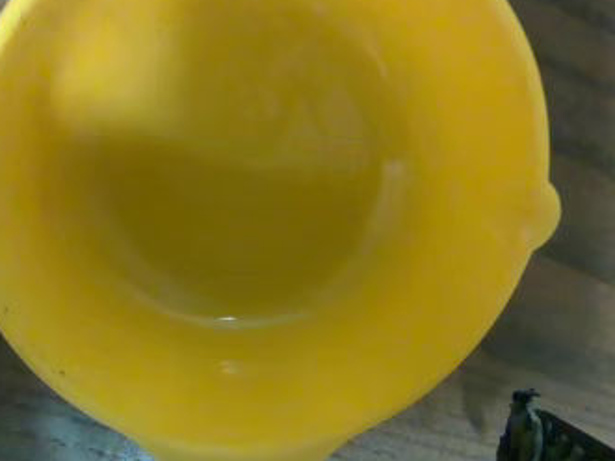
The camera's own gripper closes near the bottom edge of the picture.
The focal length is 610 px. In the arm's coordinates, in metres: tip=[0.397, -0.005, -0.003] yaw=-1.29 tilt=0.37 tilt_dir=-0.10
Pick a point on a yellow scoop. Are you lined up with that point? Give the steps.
Yellow scoop: pixel (248, 216)
Going straight down, the gripper lands at: (227, 446)
Offset right in the image: about 0.003 m
Offset up in the image: about 0.037 m
Image right, in the arm's axes = (cos(yaw), sin(yaw)) = (cos(-1.29), sin(-1.29)) = (0.277, -0.961)
Image up, in the arm's axes = (-sin(yaw), cos(yaw)) = (0.961, 0.277)
Move = offset right * image right + offset up * image up = 0.003 * (0.277, -0.961) + 0.037 * (0.961, 0.277) = (0.036, 0.007) m
New position = tip + move = (0.397, -0.005) + (0.036, 0.007) = (0.433, 0.002) m
Length of the move = sqrt(0.036^2 + 0.007^2) = 0.037 m
Lined up (within 0.02 m)? 0.037 >= 0.02, so no
